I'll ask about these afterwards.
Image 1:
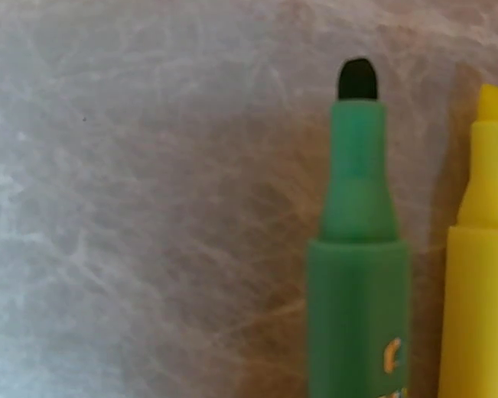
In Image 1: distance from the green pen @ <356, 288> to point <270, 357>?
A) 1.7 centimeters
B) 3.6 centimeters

B) 3.6 centimeters

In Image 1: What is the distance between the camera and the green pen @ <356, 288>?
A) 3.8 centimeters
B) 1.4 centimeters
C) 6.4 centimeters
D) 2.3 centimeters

C) 6.4 centimeters

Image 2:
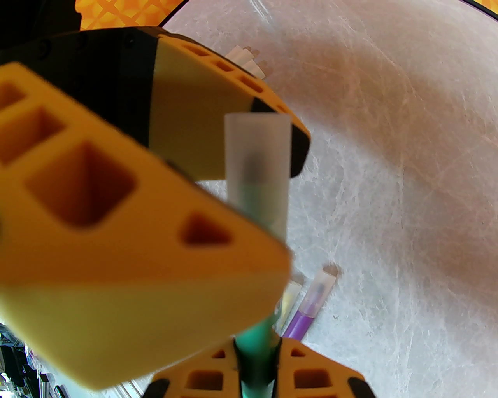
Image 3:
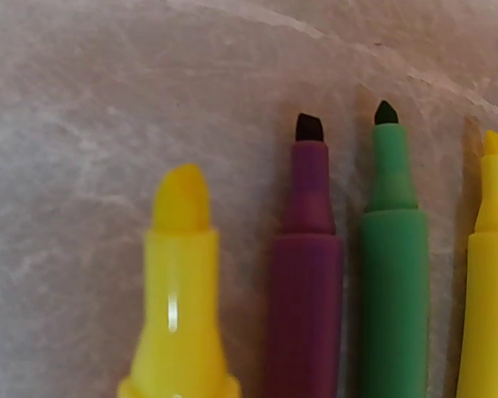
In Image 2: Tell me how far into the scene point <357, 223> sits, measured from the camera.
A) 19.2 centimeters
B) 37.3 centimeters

A) 19.2 centimeters

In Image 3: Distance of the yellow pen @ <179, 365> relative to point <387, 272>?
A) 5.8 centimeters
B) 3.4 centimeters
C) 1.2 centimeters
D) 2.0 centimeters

A) 5.8 centimeters

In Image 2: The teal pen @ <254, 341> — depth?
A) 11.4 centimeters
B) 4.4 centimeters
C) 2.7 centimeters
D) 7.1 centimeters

D) 7.1 centimeters

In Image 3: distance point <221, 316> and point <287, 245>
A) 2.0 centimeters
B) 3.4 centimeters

A) 2.0 centimeters

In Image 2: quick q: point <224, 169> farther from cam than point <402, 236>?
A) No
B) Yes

A) No

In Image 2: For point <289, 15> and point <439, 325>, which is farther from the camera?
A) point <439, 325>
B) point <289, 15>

B) point <289, 15>

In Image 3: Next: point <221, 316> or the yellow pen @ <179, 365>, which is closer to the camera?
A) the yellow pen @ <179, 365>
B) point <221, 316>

A) the yellow pen @ <179, 365>

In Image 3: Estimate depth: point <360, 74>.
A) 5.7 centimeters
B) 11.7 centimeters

B) 11.7 centimeters

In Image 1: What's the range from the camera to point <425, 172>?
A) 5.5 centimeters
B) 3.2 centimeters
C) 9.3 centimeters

C) 9.3 centimeters

